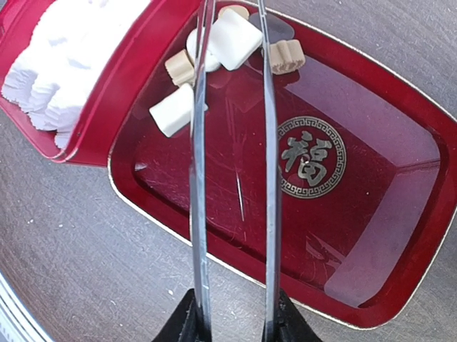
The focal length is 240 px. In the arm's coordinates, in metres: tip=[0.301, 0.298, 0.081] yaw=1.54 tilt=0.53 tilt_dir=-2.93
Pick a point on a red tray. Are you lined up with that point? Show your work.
Red tray: at (368, 210)
Going straight down, the gripper lands at: (247, 262)
Gap right in the image ≈ 0.085 m
Gap up in the image ≈ 0.030 m
Image right, in the arm's axes = (cos(yaw), sin(yaw)) = (cos(1.54), sin(1.54)) = (0.031, 1.000)
Image up, in the arm's axes = (-sin(yaw), cos(yaw)) = (-1.000, 0.031)
Move = gap right * image right + gap up * image up = 0.085 * (0.031, 1.000) + 0.030 * (-1.000, 0.031) = (-0.027, 0.086) m
Goal = tip + move = (0.301, 0.298) + (-0.027, 0.086) = (0.274, 0.384) m
Distance to move = sqrt((-0.027)^2 + 0.086^2) = 0.090 m
Lined up (within 0.02 m)? 0.090 >= 0.02, so no
